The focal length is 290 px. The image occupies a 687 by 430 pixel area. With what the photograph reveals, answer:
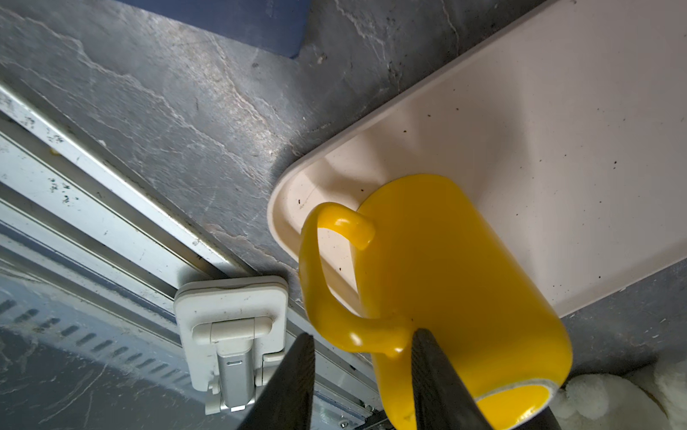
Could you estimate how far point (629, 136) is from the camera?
166 mm

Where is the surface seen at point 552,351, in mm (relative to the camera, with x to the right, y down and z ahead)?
(72, 44, 98)

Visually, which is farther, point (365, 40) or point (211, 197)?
point (211, 197)

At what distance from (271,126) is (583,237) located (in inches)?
9.79

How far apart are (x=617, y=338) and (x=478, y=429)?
1.504ft

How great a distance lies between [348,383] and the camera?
0.300 m

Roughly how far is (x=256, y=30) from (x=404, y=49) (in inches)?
2.47

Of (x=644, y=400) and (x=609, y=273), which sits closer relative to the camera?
(x=609, y=273)

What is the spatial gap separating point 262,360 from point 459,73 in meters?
0.223

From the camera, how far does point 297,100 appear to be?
0.130 m

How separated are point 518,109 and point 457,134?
35mm

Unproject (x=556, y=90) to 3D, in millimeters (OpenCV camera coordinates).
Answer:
(114, -63, 141)

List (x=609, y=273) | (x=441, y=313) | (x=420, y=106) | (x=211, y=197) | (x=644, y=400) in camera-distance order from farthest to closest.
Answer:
1. (x=644, y=400)
2. (x=609, y=273)
3. (x=211, y=197)
4. (x=420, y=106)
5. (x=441, y=313)

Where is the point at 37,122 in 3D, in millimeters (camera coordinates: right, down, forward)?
(-124, -36, 124)

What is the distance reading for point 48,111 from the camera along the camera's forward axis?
0.123 meters

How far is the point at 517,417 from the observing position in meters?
0.111

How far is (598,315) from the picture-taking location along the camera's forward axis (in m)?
0.314

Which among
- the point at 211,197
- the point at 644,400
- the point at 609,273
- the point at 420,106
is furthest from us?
the point at 644,400

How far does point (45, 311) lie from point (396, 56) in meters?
0.233

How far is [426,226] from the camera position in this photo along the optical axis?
132mm

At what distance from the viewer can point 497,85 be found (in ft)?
0.443

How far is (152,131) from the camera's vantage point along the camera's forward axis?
0.132 metres

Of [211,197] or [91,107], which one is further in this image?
[211,197]
